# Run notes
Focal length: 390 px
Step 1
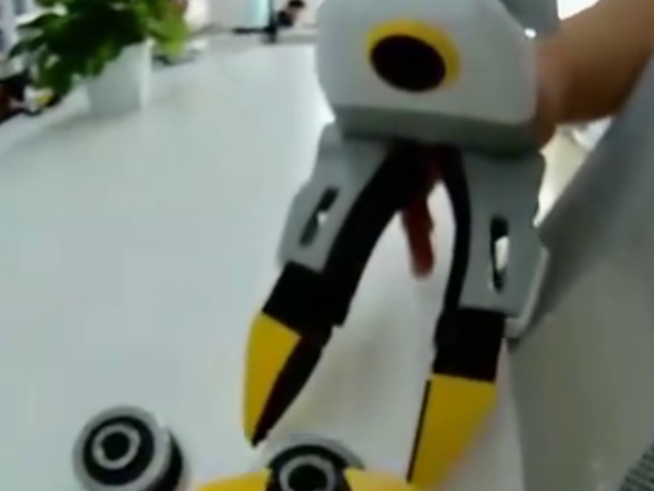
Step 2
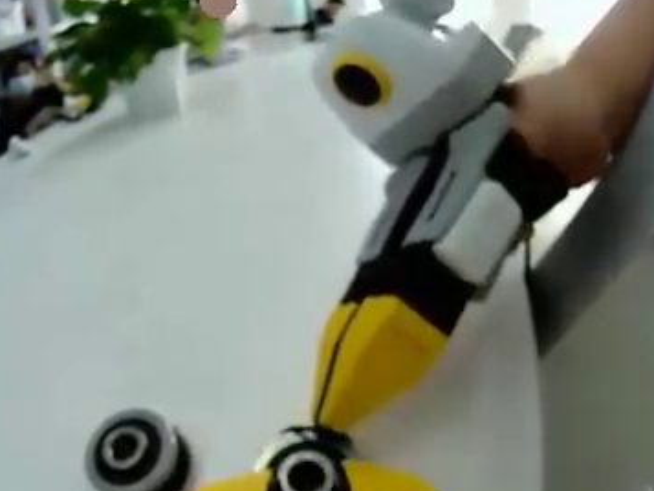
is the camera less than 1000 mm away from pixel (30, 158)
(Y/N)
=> Y
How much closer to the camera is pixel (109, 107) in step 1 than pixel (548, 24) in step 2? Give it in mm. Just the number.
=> 3127
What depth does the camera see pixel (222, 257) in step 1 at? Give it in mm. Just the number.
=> 252
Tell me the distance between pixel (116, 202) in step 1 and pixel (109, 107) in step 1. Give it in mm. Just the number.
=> 480
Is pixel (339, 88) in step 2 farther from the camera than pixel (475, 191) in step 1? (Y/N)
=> Y
